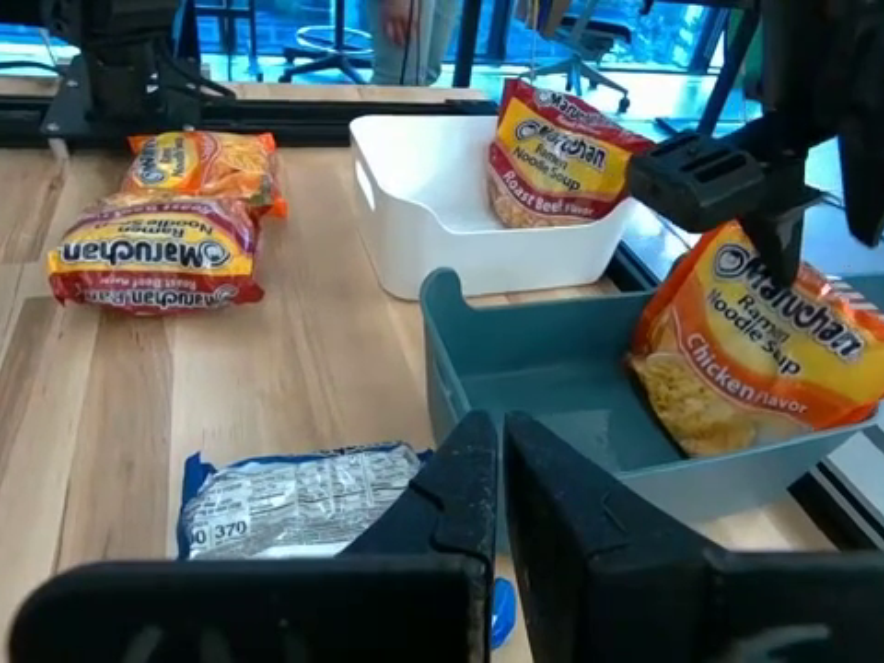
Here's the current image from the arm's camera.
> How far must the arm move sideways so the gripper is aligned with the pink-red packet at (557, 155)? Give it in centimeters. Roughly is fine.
7cm right, more or less.
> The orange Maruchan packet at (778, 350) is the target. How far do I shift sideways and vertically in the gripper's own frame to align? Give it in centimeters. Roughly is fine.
It's 15cm right and 6cm down in the gripper's frame.
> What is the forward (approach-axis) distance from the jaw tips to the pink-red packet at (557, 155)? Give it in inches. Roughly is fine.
That'd be 15in.
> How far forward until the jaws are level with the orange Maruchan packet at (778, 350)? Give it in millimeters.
178mm forward.
